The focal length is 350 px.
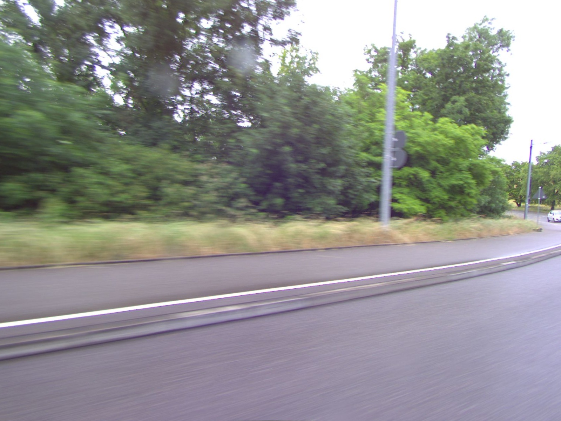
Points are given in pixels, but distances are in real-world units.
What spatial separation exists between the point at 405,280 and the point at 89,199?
25.3 feet

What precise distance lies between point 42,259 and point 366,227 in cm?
837

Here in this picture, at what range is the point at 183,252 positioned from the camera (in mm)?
7405

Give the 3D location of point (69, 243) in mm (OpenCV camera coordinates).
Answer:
(-3968, 599, 6402)

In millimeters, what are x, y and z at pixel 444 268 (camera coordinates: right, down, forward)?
(3705, 1274, 7897)

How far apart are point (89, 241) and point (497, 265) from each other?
32.3 ft

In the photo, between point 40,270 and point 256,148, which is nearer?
point 40,270

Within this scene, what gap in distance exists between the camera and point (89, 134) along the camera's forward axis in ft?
33.5

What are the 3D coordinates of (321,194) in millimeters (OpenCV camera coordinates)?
(1443, -538, 12205)

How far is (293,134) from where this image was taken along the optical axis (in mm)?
11210

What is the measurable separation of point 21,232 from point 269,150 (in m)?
7.53

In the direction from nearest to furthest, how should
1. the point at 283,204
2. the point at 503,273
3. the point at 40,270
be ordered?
the point at 40,270
the point at 503,273
the point at 283,204

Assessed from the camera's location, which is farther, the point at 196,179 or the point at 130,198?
the point at 196,179

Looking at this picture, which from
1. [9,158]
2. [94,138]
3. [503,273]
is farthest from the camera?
[94,138]

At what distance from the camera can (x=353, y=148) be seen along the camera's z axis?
14733 millimetres

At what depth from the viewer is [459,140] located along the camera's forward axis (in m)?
16.8

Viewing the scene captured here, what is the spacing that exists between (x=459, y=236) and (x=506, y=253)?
149 inches

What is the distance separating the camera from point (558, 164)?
69493 millimetres

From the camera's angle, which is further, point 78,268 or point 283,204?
point 283,204

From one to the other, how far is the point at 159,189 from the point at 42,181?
2919mm

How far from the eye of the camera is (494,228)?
18.1 meters

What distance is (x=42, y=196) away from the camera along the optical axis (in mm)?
8631

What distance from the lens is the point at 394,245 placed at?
11.0 metres
